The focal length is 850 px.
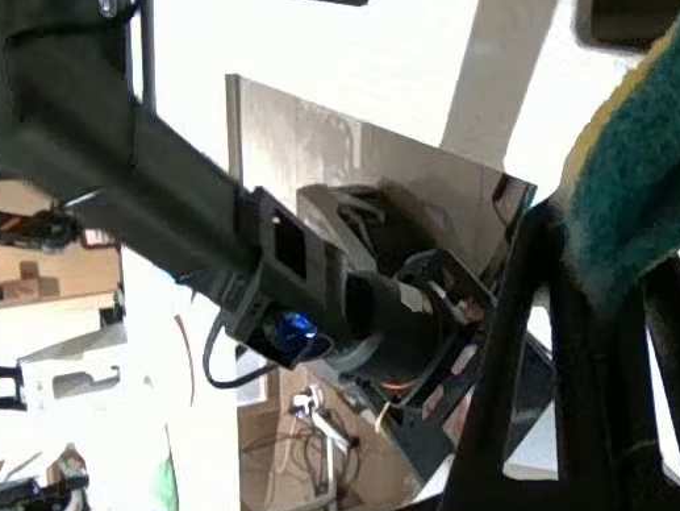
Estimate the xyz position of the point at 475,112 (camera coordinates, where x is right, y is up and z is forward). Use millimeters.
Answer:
(102, 107, 635)

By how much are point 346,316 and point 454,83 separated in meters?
0.20

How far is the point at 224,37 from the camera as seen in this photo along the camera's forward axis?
3.624ft

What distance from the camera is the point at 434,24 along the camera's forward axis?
0.66m

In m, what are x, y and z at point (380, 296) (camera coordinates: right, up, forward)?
(0.033, -0.032, 0.670)

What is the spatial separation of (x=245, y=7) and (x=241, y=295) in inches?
21.53

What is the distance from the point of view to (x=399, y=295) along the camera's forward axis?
0.69 m

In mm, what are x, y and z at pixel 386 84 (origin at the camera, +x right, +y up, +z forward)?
(41, 148, 751)

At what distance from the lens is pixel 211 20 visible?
44.66 inches

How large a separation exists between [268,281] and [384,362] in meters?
0.15

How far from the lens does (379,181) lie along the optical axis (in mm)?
2532

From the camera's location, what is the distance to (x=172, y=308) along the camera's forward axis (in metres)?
1.58

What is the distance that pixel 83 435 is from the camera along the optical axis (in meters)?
1.85

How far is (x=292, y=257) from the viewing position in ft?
1.97

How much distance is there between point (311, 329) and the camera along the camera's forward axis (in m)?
0.62
